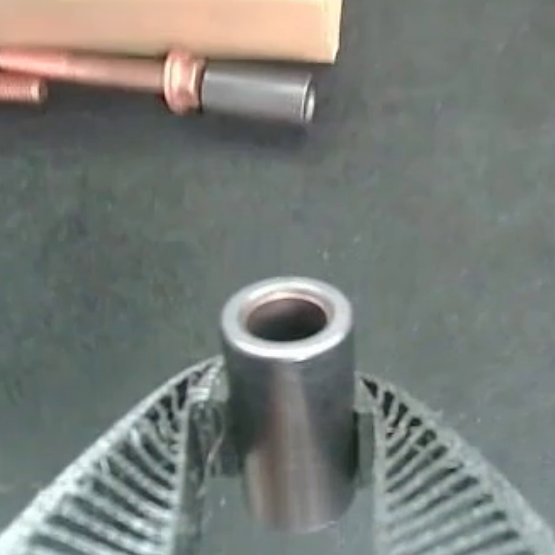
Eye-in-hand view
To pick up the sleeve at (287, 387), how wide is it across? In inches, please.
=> 0.7
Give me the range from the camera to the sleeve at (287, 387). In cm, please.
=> 10.9
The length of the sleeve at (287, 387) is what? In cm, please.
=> 4.1
